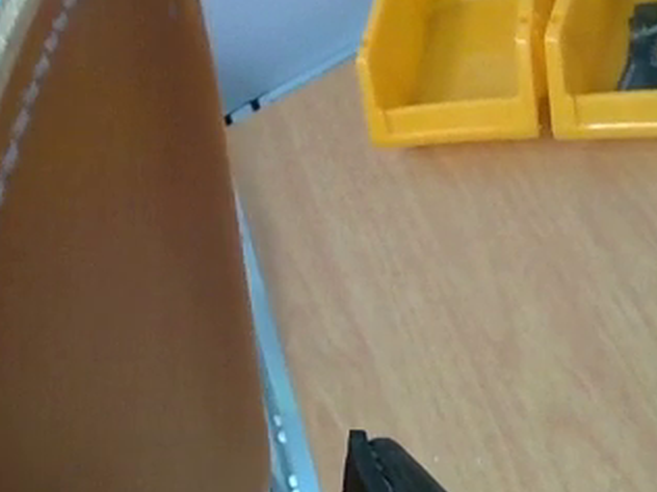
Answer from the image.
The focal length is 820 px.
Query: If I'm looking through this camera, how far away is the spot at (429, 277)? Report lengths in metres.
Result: Approximately 0.564 m.
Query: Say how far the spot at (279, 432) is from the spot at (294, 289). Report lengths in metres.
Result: Approximately 0.107 m.
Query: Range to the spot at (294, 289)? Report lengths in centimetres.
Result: Approximately 60.4 cm.
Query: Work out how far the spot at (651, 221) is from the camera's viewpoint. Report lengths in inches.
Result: Approximately 20.6 in.
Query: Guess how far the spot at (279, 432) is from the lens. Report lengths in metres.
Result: Approximately 0.548 m.
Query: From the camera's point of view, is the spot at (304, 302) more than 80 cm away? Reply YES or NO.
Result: NO.
